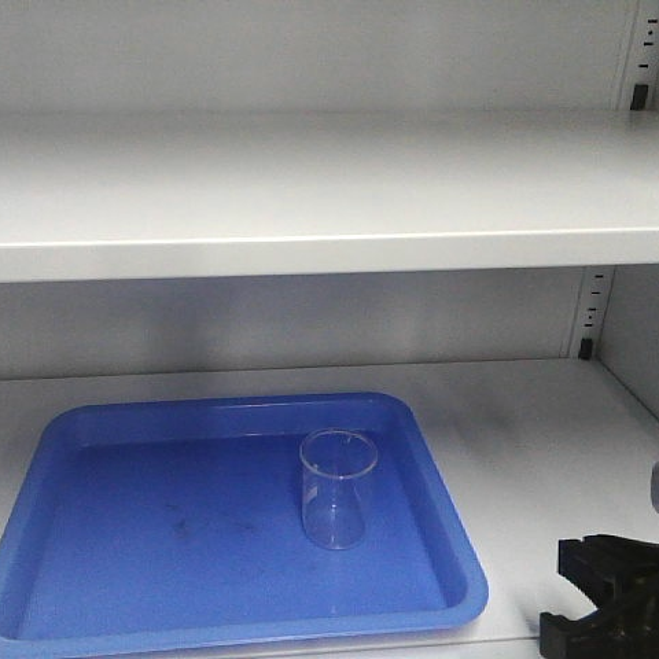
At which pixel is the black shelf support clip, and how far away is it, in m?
(641, 92), 0.658 m
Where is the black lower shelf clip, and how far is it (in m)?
(586, 343), 0.780 m
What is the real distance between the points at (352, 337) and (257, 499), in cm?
25.8
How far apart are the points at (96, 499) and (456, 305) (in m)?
0.428
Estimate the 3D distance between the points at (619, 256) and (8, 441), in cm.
54.7
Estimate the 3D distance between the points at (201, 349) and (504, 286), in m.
0.344
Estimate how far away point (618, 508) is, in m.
0.560
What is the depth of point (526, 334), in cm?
77.9
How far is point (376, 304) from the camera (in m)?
0.745
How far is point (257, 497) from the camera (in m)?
0.565
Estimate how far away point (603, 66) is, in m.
0.660
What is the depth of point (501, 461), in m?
0.616
